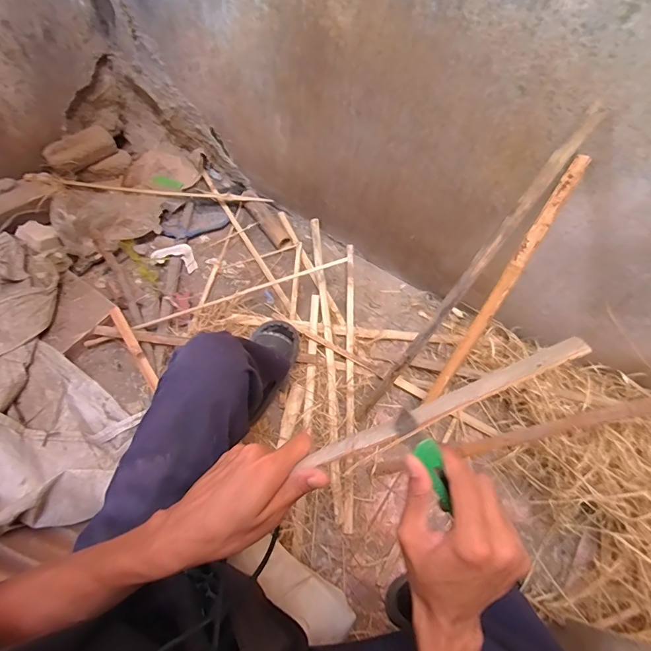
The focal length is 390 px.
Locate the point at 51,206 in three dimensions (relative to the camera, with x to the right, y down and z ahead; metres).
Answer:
(-0.785, -0.340, 1.132)

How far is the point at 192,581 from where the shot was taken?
47.1 centimetres

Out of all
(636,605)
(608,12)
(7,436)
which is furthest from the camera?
(7,436)

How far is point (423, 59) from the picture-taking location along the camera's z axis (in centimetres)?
73.0

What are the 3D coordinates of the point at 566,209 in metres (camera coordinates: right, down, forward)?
(0.476, -0.228, 0.777)

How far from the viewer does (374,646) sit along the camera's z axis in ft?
1.667

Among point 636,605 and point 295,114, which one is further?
point 295,114

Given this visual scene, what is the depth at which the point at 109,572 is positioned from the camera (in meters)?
0.325

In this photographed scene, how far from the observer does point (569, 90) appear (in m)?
0.647

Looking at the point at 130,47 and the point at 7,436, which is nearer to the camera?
the point at 7,436

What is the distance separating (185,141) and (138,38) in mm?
298

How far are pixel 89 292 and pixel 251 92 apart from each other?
2.345 feet

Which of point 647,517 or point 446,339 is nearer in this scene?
point 647,517

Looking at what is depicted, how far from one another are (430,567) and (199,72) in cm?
129.1

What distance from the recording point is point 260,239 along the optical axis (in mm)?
1279

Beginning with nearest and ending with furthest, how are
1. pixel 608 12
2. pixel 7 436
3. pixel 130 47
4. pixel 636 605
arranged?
pixel 608 12, pixel 636 605, pixel 7 436, pixel 130 47

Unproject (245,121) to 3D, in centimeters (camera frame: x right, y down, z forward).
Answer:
(-23.0, -58.3, 112.9)

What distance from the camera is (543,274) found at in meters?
0.873

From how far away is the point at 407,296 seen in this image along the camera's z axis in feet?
3.928

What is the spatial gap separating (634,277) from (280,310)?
834 mm

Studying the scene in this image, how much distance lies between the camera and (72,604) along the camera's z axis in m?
0.342

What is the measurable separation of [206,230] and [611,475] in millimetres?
1242

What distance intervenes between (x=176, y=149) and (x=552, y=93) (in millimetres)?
1229
